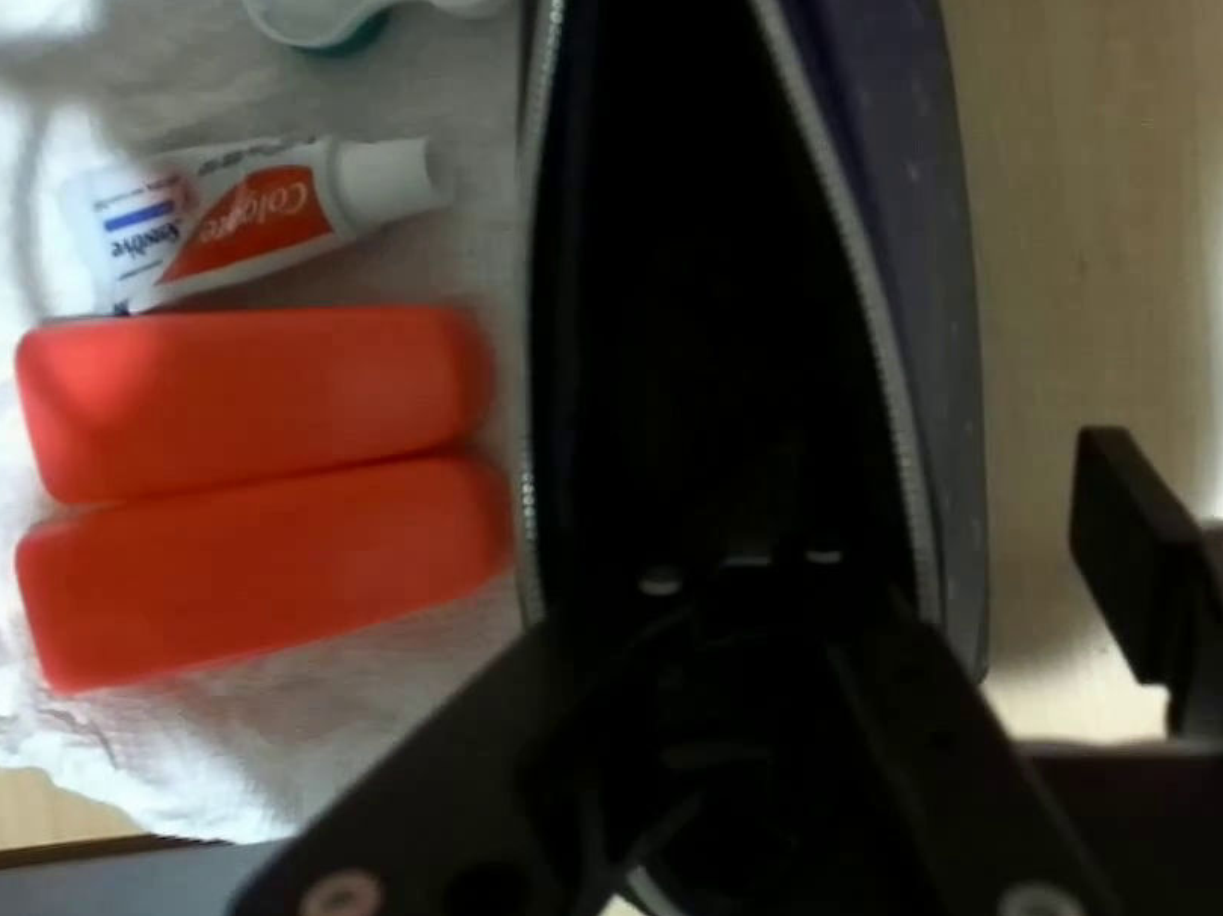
(1) Find the true width of the toothpaste tube.
Solution: around 3 cm
(2) Say the depth of the toothpaste tube.
Solution: around 25 cm
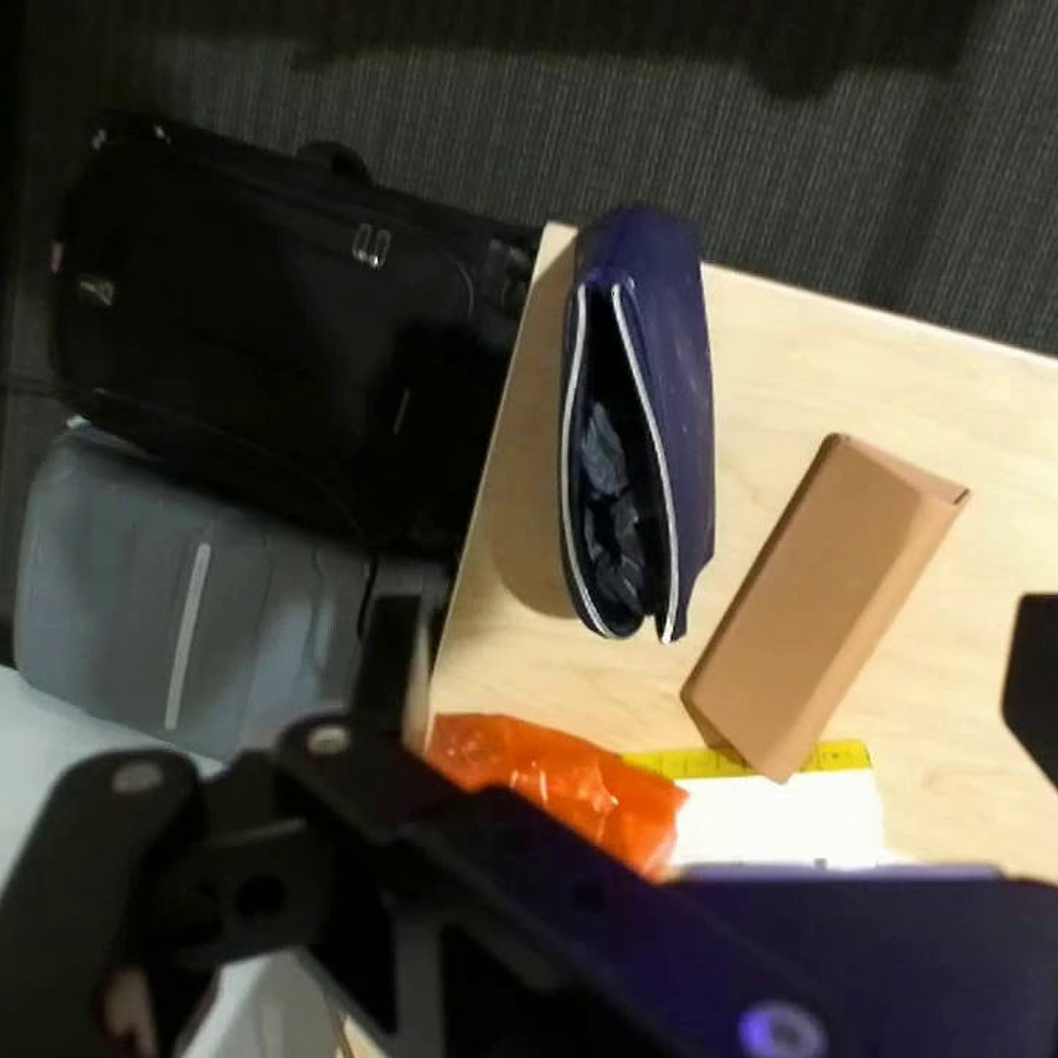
(3) Say the depth of the purse.
Solution: around 44 cm
